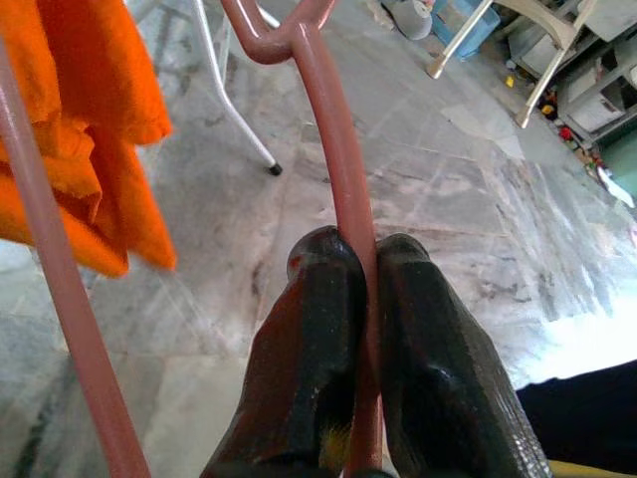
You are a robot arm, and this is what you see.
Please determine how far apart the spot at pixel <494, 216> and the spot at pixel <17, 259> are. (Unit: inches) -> 52.2 in
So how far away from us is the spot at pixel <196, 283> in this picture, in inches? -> 32.1 in
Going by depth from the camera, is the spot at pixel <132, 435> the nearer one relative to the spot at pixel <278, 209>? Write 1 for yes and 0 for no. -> 1
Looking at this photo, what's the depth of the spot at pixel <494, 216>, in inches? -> 54.7 in
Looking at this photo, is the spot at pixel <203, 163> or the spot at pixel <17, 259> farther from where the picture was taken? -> the spot at pixel <203, 163>
